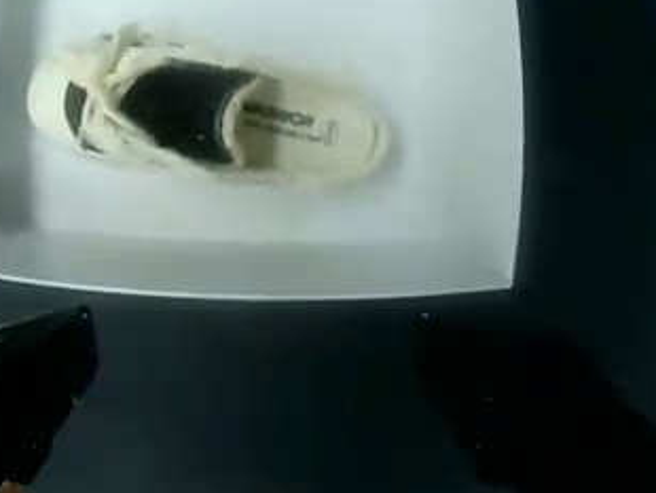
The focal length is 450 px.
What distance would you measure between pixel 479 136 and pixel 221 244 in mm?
198

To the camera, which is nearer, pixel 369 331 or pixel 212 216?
pixel 212 216

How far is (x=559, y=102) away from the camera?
37.0cm

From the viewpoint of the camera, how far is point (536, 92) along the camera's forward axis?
1.194ft

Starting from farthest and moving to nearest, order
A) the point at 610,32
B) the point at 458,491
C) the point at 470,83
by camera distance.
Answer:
the point at 458,491, the point at 610,32, the point at 470,83

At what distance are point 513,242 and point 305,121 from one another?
16.8 cm

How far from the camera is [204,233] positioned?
338 mm

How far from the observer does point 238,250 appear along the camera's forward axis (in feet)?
1.037

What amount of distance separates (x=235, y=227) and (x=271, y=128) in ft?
0.272

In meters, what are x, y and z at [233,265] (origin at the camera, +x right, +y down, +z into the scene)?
(-0.058, 0.013, 0.276)

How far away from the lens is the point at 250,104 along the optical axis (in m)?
0.303

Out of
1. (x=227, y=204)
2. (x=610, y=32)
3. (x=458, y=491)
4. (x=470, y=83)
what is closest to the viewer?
(x=470, y=83)

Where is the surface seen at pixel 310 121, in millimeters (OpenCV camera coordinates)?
(-12, -89, 312)

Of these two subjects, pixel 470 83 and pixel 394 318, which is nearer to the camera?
pixel 470 83

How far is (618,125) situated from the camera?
0.388 m

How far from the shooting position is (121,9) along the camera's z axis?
0.950 ft

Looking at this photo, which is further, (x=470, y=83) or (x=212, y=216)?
(x=212, y=216)

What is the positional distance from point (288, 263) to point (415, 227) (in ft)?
0.408

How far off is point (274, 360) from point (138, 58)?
0.260m

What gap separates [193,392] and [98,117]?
0.243 m

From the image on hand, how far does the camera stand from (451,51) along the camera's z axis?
28.6cm

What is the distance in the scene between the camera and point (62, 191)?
1.023 feet

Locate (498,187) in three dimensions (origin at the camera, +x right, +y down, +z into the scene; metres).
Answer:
(0.098, -0.030, 0.241)
